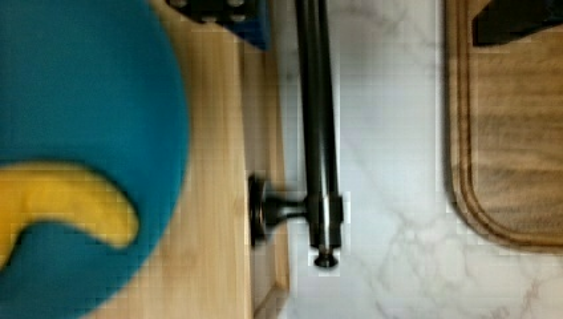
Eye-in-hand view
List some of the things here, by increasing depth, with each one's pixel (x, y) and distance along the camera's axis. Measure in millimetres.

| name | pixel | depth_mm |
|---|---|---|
| yellow banana | [75, 196] | 215 |
| wooden cabinet | [205, 265] | 234 |
| blue plate | [97, 84] | 240 |
| brown wooden cutting board | [506, 101] | 313 |

